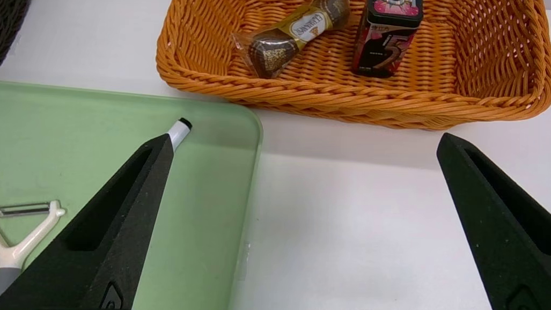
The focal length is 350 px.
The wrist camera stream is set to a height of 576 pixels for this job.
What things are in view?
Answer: There is a woven basket holding a wrapped item and a dark box, and a tray with a peeler and a white pen-like item with a black end, all on a white surface.
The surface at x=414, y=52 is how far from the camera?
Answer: 36.0 centimeters
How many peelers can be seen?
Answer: One
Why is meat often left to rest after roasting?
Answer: Resting helps the meat hold on to its juices when it is cut.
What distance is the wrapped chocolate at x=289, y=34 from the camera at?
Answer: 32.8 centimeters
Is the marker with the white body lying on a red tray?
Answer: No, the tray it is lying on is green.
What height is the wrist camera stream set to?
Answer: 576 pixels
